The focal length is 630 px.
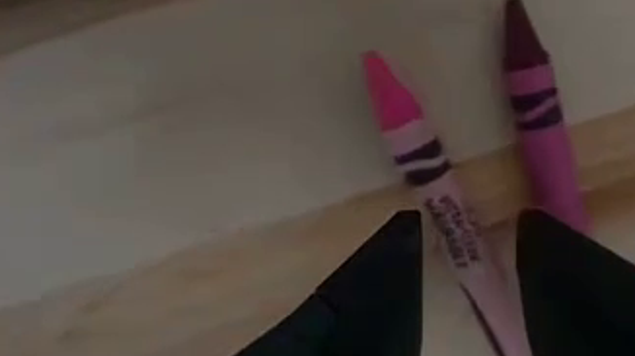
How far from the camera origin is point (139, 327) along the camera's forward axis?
0.133 m

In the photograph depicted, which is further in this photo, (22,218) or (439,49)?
(22,218)

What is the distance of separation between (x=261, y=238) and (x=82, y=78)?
4.3 cm

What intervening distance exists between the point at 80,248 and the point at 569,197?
9.2 cm

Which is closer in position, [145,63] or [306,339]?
[306,339]

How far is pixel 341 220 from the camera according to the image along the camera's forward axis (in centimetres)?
12.0

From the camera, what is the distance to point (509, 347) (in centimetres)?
12.0

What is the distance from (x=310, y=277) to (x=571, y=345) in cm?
5.8

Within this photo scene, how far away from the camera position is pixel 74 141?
0.122 metres

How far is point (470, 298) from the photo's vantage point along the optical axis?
120 millimetres

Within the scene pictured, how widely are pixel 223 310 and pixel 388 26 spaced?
64mm

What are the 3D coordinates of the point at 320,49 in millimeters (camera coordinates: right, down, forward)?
(1, -23, 111)

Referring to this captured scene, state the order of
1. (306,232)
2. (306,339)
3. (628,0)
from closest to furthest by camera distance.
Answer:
(306,339)
(628,0)
(306,232)

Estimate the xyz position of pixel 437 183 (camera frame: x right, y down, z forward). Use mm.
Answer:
(22, 1, 113)

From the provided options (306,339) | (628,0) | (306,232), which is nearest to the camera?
(306,339)

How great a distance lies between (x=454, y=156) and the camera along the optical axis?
113 millimetres

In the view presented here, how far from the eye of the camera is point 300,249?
123 mm

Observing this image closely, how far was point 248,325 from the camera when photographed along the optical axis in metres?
0.130

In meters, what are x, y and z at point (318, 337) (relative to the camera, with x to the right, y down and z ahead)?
(0.000, 0.015, 0.064)

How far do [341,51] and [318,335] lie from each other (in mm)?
60

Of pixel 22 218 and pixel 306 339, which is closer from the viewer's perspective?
pixel 306 339

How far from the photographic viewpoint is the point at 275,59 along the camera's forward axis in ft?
0.369

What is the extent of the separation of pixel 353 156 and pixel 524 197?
3.3cm
